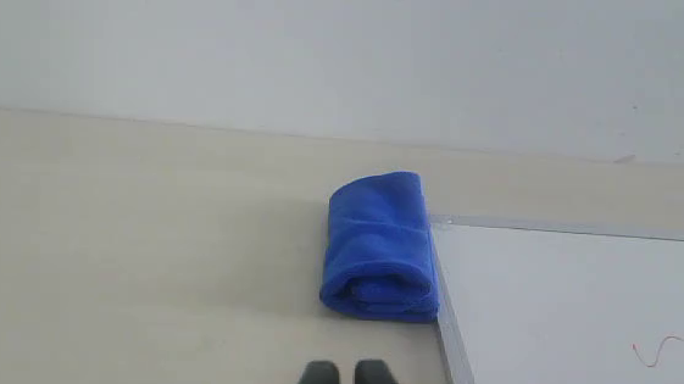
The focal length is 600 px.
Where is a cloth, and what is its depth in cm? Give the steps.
Location: (378, 249)
Edge pixels: (327, 246), (432, 246)
Apparent span = 432 - 327 = 105 px
Real span ~ 7.7 cm
Depth = focal length * real span / apparent span = 600 * 7.7 / 105 = 44.0 cm
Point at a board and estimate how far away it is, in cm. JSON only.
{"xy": [584, 341], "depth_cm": 43.1}
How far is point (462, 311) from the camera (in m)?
0.44
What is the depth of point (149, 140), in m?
0.62
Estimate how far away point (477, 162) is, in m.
0.67
